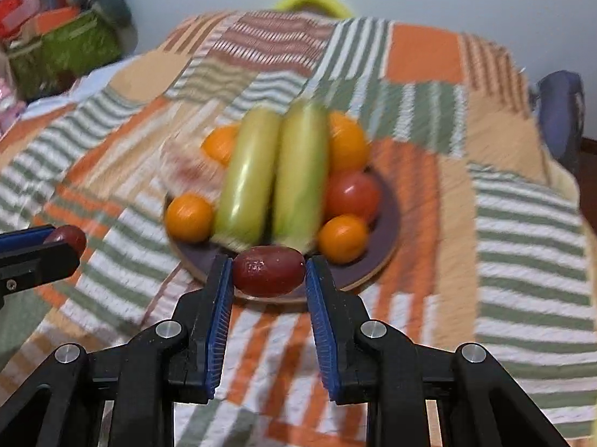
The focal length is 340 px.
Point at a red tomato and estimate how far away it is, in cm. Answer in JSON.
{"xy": [352, 192], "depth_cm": 23.9}
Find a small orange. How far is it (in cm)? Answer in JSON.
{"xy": [343, 238], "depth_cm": 22.0}
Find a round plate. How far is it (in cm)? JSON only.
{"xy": [196, 258], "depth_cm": 22.6}
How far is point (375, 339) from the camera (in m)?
0.072
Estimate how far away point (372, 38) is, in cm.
49.6
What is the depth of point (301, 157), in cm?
23.4
